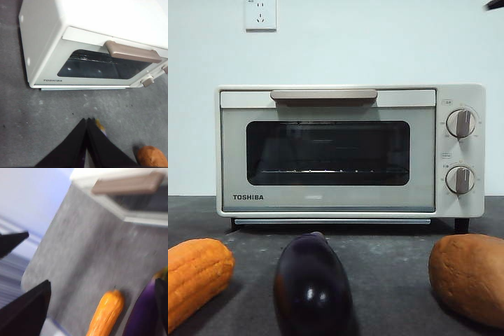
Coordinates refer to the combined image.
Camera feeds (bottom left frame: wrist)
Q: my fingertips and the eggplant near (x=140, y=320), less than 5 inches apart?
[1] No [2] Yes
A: [1]
